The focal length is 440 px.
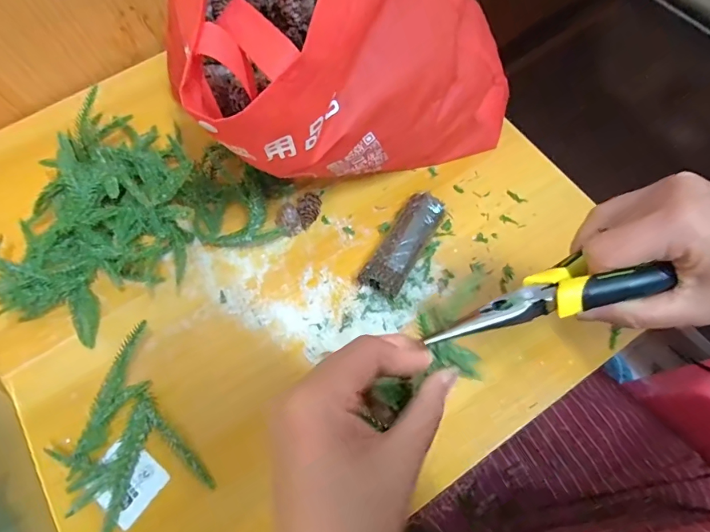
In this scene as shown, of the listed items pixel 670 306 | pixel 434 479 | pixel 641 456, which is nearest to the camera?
pixel 670 306

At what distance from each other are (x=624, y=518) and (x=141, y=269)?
1.590 ft

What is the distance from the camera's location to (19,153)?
0.576m

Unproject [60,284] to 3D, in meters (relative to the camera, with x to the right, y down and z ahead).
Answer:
(-0.269, 0.017, 0.428)

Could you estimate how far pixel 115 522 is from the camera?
0.362 m

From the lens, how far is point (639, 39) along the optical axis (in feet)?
1.780

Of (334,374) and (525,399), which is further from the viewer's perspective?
(525,399)

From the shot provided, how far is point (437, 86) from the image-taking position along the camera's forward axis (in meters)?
0.392

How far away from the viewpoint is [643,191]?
227 mm

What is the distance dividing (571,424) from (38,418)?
0.484m

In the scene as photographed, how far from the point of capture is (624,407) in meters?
0.414

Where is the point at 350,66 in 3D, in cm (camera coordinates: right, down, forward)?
(-0.2, -14.6, 32.3)

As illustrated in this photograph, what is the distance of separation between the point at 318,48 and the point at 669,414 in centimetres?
44.5

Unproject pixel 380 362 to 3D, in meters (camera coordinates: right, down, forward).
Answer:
(0.012, 0.042, 0.192)

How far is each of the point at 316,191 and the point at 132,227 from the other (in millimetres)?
181

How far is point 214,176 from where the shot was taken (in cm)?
46.7

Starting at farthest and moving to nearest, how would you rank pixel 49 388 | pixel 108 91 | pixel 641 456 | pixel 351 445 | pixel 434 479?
1. pixel 108 91
2. pixel 49 388
3. pixel 641 456
4. pixel 434 479
5. pixel 351 445

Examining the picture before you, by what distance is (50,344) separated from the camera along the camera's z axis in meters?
0.433

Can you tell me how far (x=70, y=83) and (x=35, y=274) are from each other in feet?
0.919

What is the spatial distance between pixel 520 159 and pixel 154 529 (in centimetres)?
47.7

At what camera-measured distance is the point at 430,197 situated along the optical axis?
428 millimetres

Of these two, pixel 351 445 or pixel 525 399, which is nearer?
pixel 351 445
